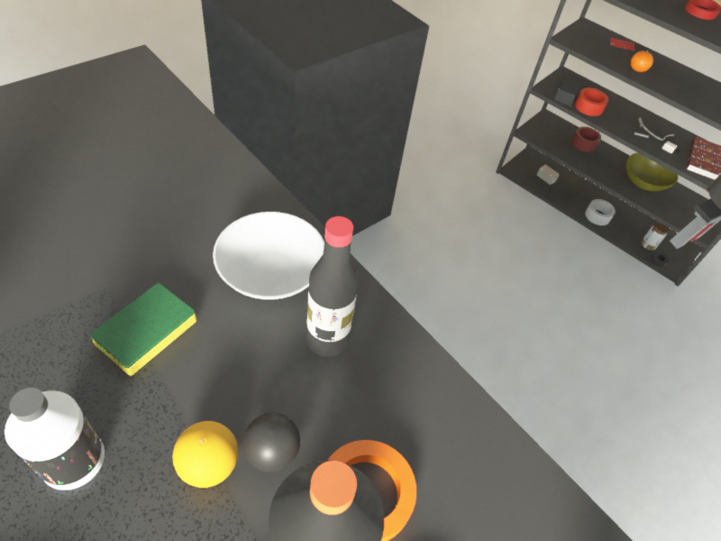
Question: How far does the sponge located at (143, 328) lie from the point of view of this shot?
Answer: 0.754 m

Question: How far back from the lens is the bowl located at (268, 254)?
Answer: 0.881 m

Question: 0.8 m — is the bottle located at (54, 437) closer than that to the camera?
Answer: Yes

